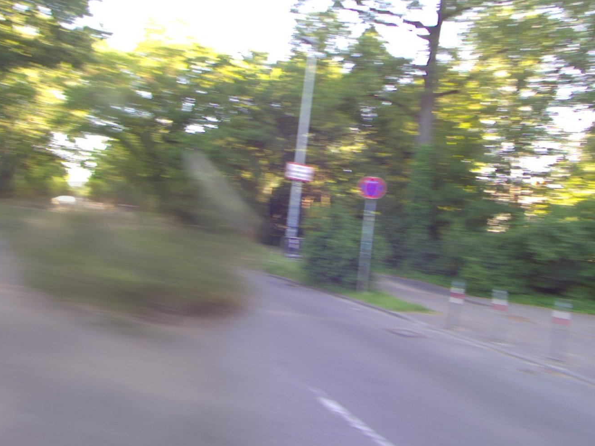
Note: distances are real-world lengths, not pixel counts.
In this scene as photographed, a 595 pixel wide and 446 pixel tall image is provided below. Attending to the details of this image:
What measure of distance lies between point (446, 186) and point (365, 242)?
31.6 ft

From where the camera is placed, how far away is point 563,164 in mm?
20857

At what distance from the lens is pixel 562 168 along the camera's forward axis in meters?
17.3

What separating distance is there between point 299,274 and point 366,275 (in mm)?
3224

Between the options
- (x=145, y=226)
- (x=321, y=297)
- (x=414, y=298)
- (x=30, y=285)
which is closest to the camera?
(x=30, y=285)

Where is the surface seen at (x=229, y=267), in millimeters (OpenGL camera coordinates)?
(-2670, -1709, -17585)

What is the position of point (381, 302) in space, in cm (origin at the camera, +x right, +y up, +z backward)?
(210, -193, -1109)

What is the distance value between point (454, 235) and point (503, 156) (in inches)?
237

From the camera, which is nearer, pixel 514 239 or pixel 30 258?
pixel 30 258

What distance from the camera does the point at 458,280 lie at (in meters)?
16.5

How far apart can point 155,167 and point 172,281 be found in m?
33.2

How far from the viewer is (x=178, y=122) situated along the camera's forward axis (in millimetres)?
30038

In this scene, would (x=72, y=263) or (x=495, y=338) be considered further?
(x=72, y=263)

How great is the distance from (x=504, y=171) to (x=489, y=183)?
2.79 feet

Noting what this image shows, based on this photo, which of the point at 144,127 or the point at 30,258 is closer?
the point at 30,258

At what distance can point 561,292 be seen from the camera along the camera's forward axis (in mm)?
17547

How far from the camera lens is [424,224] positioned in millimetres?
19687

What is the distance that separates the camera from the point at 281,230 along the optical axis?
3724cm

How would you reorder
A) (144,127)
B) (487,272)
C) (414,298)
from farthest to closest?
(144,127) > (487,272) > (414,298)

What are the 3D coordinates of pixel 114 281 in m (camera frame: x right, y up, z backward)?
(-3.98, -1.22, -9.76)

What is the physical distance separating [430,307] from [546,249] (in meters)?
5.60

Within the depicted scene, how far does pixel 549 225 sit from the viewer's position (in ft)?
48.1

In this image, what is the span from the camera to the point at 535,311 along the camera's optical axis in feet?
44.8
